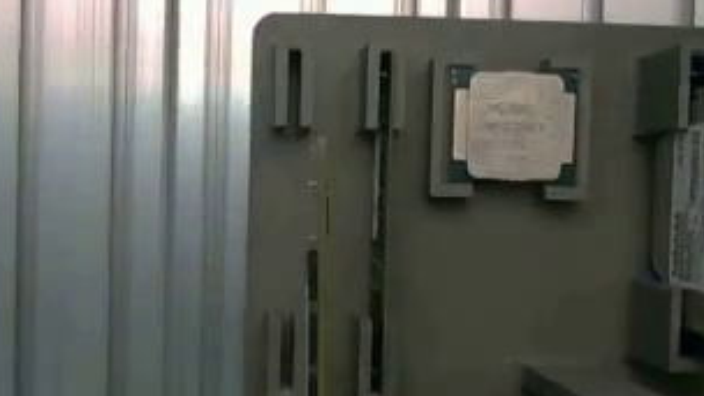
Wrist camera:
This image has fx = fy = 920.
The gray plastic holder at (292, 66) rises 0.030 meters from the table.
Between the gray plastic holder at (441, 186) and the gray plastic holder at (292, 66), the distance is 0.077 meters.
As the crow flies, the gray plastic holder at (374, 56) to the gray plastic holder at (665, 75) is 0.114 meters.
